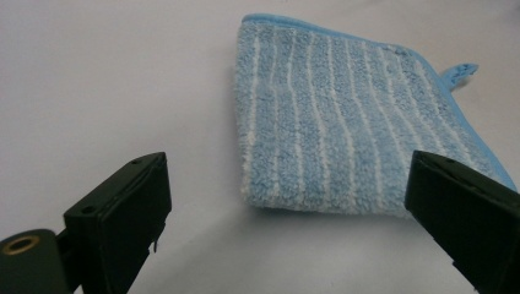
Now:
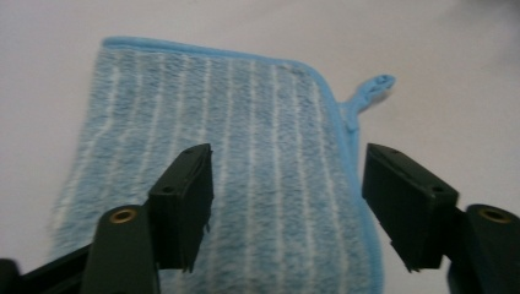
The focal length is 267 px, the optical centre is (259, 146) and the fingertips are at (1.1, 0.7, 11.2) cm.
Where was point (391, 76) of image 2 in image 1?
[473, 64]
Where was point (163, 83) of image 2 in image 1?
[293, 54]
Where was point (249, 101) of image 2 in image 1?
[366, 72]
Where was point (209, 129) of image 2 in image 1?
[337, 90]
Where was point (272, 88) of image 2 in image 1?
[382, 64]
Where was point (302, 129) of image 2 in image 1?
[414, 95]
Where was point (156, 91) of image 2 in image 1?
[287, 60]
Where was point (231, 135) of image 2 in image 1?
[358, 95]
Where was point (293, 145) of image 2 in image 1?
[410, 107]
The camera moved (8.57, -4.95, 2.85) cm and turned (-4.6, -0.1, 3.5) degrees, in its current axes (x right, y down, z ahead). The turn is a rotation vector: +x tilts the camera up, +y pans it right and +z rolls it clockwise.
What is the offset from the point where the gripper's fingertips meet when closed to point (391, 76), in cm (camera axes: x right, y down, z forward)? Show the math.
In image 1: (473, 64)
Lens distortion: small
With the camera's turn undone = (473, 64) rotated by (4.6, 0.1, -3.5) degrees = (474, 26)
Parallax in x = 474 - 391 = 83 px
Pixels from centre = 474 - 259 = 215 px
Depth = (focal length * move right - pixels from centre * move ahead) / parallax = (267 * 8.57 - 215 * 2.85) / 83 = (2288.19 - 612.75) / 83 = 1675.44 / 83 = 20.2 cm
Right of the camera: about 10.2 cm
Down from the camera: about -5.4 cm
Offset = (right, down, depth) - fingertips = (10.2, -5.4, 20.2) - (1.1, 0.7, 11.2) = (9.1, -6.1, 9.0) cm
Between the fingers? no
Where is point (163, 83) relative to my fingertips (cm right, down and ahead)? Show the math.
In image 1: (293, 54)
Lens distortion: small
With the camera's turn undone = (293, 54) rotated by (4.6, 0.1, -3.5) degrees = (288, 27)
Parallax in x = 288 - 163 = 125 px
Pixels from centre = 288 - 259 = 29 px
Depth = (focal length * move right - pixels from centre * move ahead) / parallax = (267 * 8.57 - 29 * 2.85) / 125 = (2288.19 - 82.65) / 125 = 2205.54 / 125 = 17.6 cm
Right of the camera = (x - centre x) * depth / focal length = (163 - 259) * 17.6 / 267 = -6.3 cm
Down from the camera = (y - centre y) * depth / focal length = (83 - 146) * 17.6 / 267 = -4.2 cm
Offset = (right, down, depth) - fingertips = (-6.3, -4.2, 17.6) - (1.1, 0.7, 11.2) = (-7.4, -4.9, 6.4) cm
Between the fingers? no
